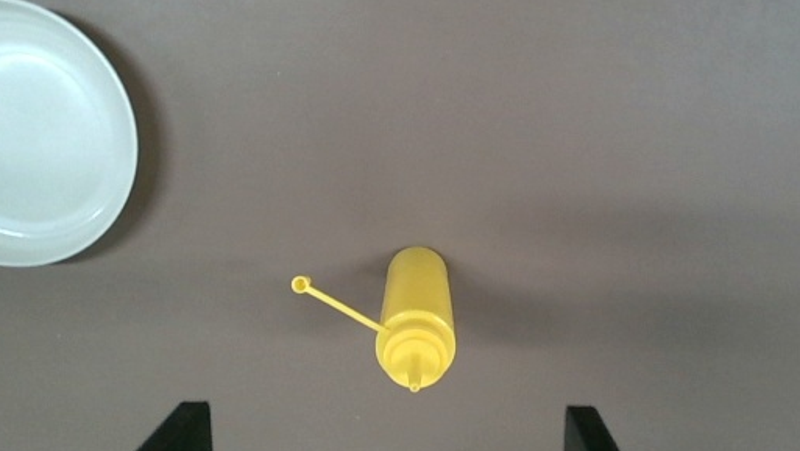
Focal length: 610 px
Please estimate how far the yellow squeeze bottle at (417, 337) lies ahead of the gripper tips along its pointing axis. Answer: 173 millimeters.
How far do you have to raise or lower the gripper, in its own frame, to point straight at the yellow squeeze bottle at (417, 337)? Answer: 38 millimeters down.
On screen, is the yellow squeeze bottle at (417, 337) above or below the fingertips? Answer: Above.
